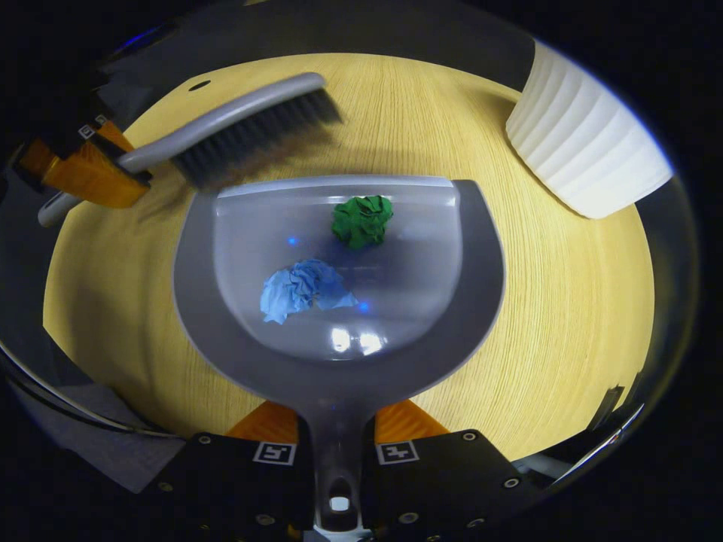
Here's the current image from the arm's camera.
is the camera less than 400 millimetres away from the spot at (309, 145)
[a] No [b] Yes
[b]
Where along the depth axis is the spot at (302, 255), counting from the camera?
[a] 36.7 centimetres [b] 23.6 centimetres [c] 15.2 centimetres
[c]
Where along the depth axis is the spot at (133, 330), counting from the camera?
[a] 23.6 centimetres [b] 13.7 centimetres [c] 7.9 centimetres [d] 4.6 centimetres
[b]
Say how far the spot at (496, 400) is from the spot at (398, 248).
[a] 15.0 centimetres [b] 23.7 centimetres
[a]
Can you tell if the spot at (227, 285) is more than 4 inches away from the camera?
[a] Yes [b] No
[a]
